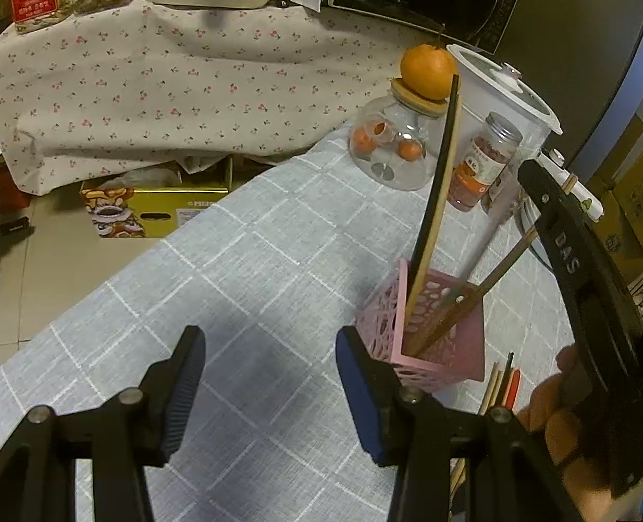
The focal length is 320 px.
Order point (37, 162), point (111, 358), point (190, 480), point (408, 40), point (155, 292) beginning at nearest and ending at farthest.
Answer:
1. point (190, 480)
2. point (111, 358)
3. point (155, 292)
4. point (37, 162)
5. point (408, 40)

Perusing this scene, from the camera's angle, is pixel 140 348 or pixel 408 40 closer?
pixel 140 348

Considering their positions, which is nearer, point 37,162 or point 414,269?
point 414,269

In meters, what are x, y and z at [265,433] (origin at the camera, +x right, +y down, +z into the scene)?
(-0.039, 0.137, 0.223)

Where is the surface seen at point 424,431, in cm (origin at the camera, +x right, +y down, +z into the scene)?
(2.7, 4.2, 6.9)

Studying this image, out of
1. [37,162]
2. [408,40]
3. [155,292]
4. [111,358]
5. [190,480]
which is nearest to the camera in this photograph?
[190,480]

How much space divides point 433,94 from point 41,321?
724 millimetres

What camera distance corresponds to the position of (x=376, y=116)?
388 mm

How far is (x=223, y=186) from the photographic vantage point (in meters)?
0.578

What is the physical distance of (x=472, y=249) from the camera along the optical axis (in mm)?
409

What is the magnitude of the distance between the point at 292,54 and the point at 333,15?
10.8cm

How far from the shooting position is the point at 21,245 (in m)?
0.459

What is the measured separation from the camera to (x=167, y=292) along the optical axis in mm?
262

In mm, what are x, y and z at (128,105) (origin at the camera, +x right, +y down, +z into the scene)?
(-303, -256, 403)

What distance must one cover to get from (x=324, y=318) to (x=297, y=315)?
0.083ft

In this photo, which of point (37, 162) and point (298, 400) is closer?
point (298, 400)

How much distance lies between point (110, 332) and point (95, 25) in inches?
17.09

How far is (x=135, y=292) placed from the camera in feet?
0.825

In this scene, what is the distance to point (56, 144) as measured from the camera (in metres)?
0.372

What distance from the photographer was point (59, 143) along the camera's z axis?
37.4cm

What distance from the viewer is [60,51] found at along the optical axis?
0.274 meters

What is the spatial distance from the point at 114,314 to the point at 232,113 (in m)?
0.412

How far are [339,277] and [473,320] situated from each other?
14.5 cm
